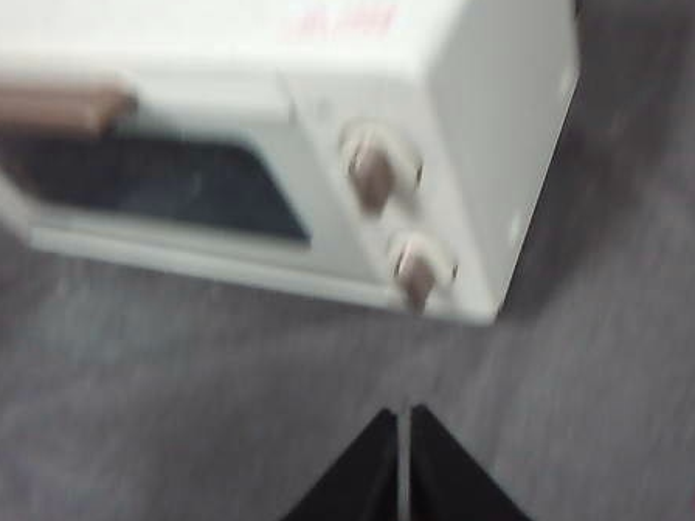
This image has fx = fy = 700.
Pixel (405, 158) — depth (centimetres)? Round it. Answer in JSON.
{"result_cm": 28}
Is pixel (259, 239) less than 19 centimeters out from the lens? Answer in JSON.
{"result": false}
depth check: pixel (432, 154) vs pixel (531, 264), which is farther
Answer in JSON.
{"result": "pixel (531, 264)"}
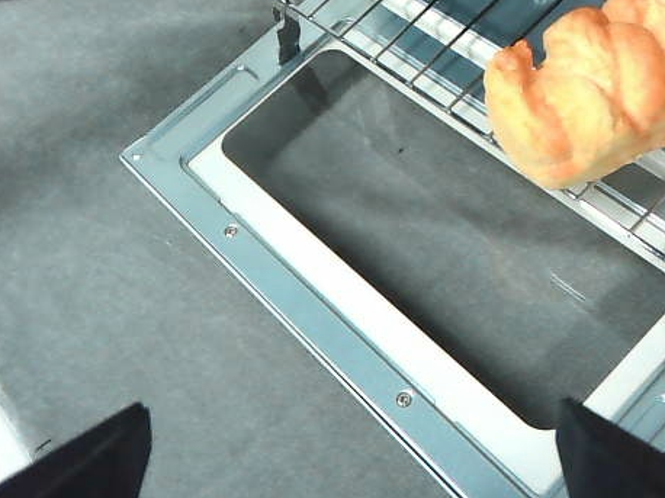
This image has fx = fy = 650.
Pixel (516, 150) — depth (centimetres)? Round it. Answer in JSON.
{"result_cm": 24}
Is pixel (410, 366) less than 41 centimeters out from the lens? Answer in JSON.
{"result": true}
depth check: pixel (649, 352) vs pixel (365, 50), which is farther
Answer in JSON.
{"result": "pixel (365, 50)"}
